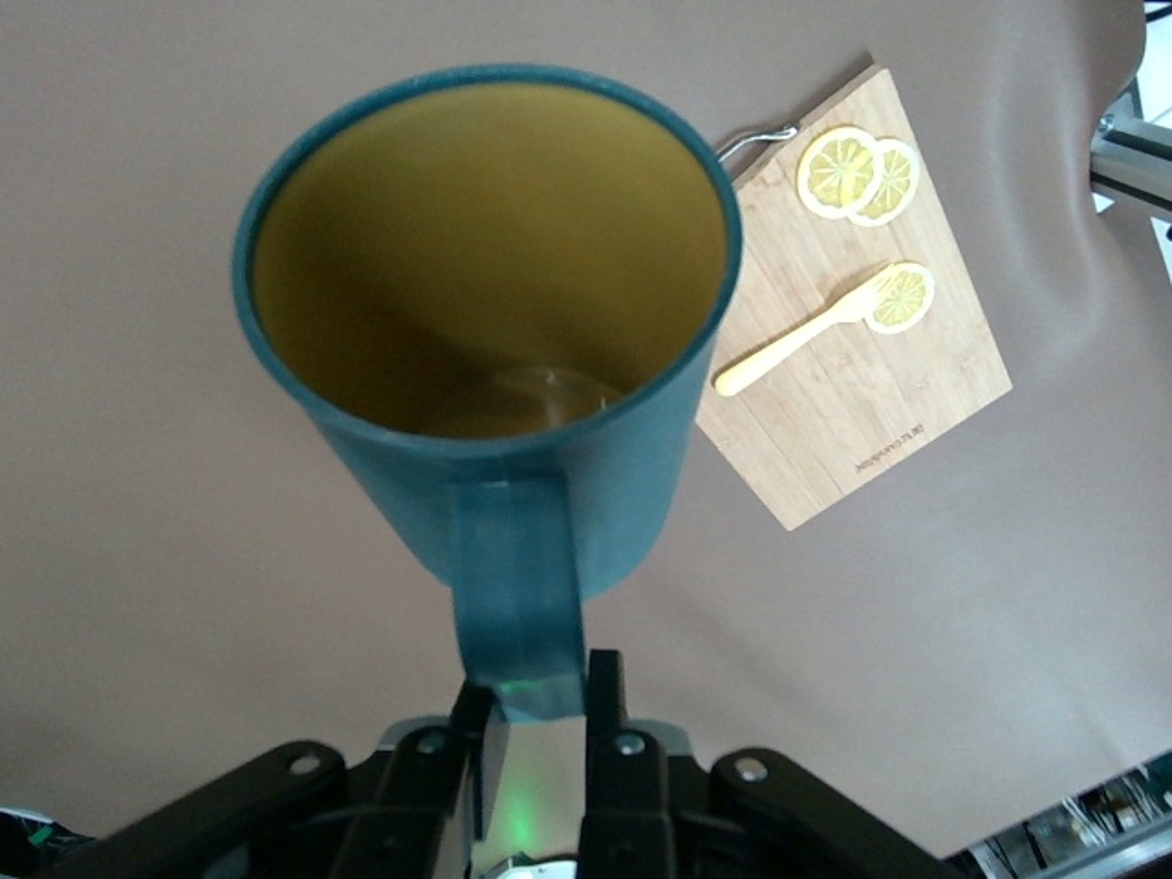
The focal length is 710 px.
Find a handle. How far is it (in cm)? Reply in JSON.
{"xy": [515, 568], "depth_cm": 9.0}
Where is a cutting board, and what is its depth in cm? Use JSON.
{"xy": [861, 398], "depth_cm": 60.4}
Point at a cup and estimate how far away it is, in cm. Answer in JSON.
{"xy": [486, 264], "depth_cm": 14.5}
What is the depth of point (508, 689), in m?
0.114
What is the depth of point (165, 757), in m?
0.726
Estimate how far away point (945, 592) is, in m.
0.829
